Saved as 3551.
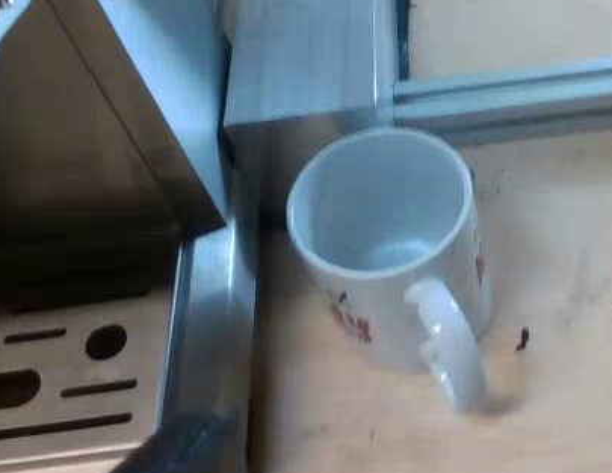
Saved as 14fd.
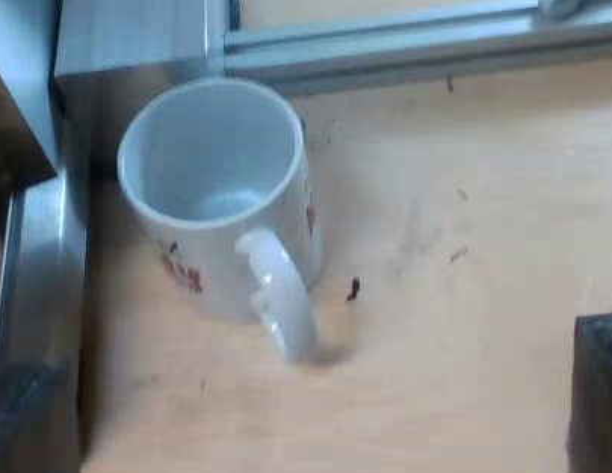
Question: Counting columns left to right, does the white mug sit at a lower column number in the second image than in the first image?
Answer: yes

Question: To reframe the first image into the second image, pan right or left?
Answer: right

